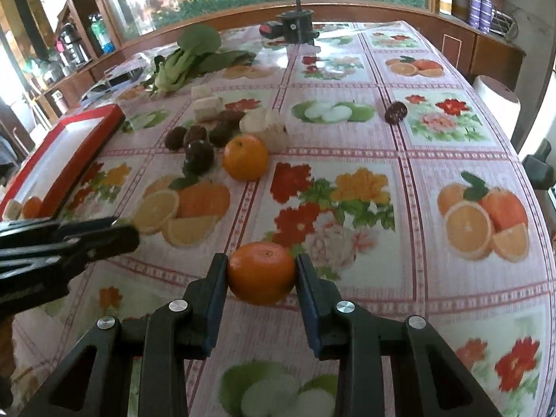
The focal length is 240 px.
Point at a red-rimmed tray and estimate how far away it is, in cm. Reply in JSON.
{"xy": [52, 170], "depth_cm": 28.5}
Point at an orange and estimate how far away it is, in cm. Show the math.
Position in the image: (261, 270)
Opposite edges: (261, 241), (261, 305)
Apparent span = 305 - 241 = 64 px
Real span: about 3.0 cm
Depth = focal length * real span / apparent span = 240 * 3.0 / 64 = 11.2 cm
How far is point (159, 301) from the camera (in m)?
0.143
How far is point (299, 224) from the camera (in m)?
0.160
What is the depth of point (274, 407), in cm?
9.2
